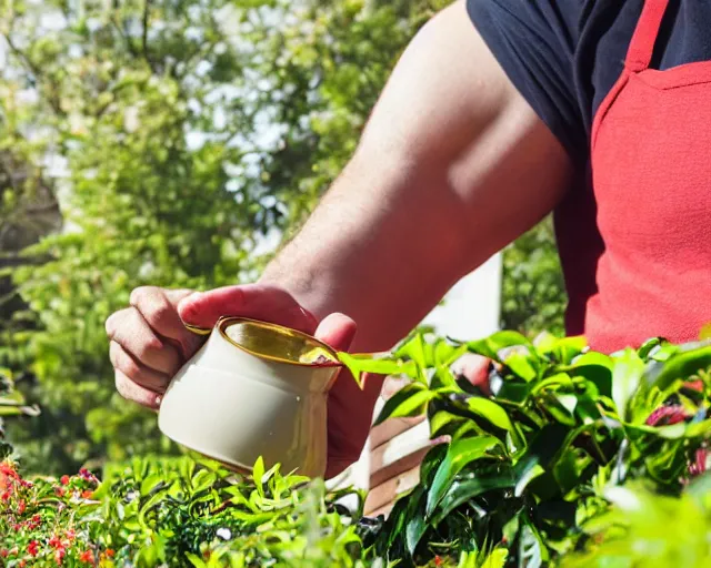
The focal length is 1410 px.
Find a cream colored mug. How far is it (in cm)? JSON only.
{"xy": [253, 397], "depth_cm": 75.5}
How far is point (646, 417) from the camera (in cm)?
58.4
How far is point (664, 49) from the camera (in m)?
0.96
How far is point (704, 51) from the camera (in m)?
0.93
